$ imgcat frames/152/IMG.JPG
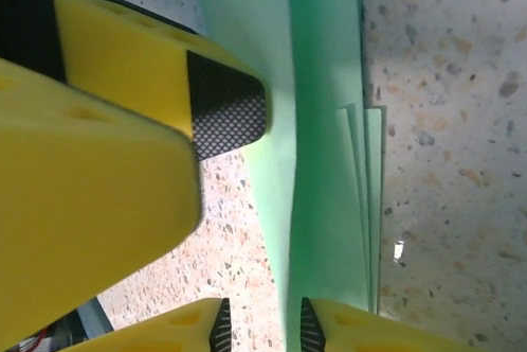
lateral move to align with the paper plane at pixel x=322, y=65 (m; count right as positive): 0.015
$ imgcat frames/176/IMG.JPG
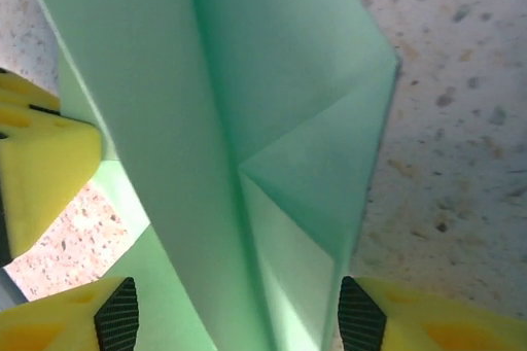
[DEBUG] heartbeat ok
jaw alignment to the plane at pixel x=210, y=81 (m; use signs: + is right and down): -0.008, -0.039
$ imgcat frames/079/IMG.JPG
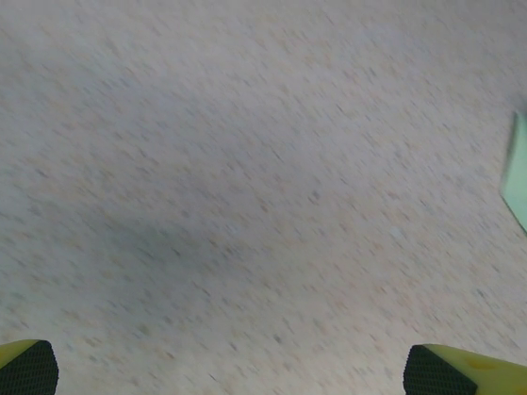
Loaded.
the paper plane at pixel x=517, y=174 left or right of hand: right
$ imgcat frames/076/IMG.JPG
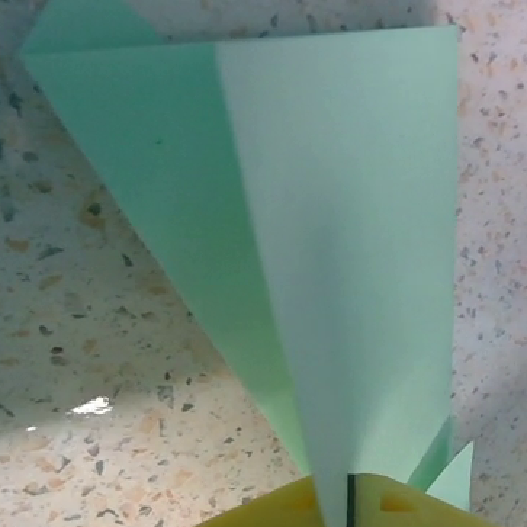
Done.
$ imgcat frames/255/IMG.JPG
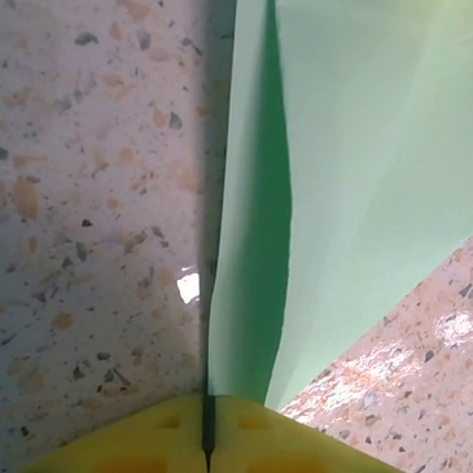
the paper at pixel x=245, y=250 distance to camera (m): 0.088
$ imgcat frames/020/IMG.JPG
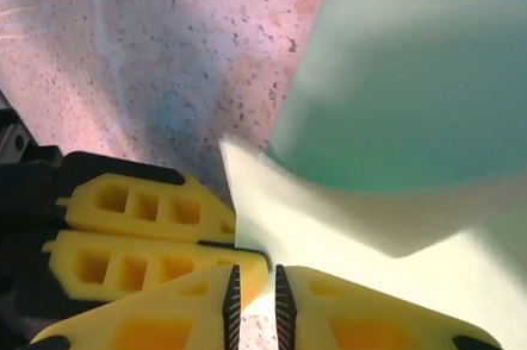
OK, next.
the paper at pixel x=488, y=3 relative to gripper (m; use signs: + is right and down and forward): 0.041, -0.053, 0.015
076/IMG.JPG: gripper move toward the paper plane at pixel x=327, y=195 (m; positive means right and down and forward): -0.005, -0.040, 0.038
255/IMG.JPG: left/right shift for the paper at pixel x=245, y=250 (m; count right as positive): 0.006
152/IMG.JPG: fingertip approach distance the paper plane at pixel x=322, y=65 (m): 0.041
